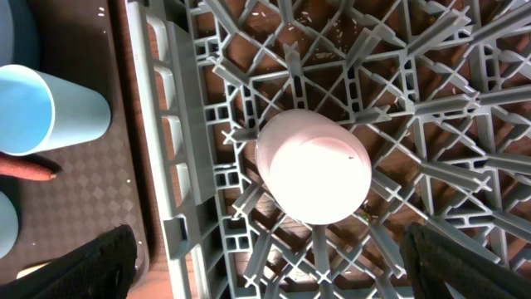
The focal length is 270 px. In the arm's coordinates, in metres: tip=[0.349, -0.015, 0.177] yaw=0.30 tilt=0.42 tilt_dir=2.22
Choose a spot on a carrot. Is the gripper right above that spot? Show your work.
Carrot: at (17, 169)
Spot straight below the gripper: (281, 200)
Offset right in the image: about -0.313 m
Offset up in the image: about 0.003 m
Image right, in the arm's axes = (cos(yaw), sin(yaw)) = (cos(0.30), sin(0.30)) = (0.955, 0.296)
Image up, in the arm's axes = (-sin(yaw), cos(yaw)) = (-0.296, 0.955)
Move = offset right * image right + offset up * image up = -0.313 * (0.955, 0.296) + 0.003 * (-0.296, 0.955) = (-0.300, -0.090) m
New position = tip + move = (0.349, -0.015) + (-0.300, -0.090) = (0.049, -0.105) m
Distance to move = sqrt((-0.300)^2 + (-0.090)^2) = 0.313 m
Lined up (within 0.02 m)? 0.313 >= 0.02, so no
